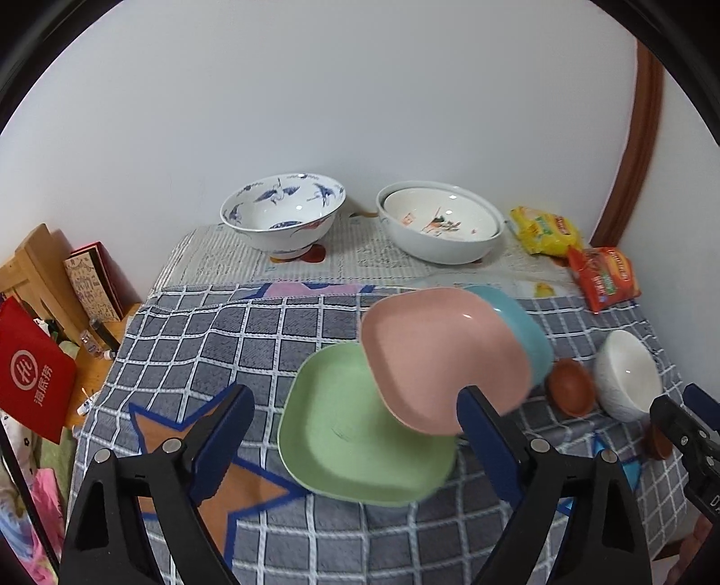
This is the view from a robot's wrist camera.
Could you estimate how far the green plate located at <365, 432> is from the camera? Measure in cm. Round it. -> Roughly 23 centimeters.
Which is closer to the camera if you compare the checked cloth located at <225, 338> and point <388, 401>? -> Point <388, 401>.
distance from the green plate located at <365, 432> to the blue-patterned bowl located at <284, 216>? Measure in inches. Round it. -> Roughly 14 inches.
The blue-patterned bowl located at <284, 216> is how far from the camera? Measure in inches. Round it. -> Roughly 17 inches.
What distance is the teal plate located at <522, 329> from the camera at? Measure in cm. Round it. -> Roughly 29 centimeters.
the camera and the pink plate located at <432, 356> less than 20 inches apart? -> Yes.
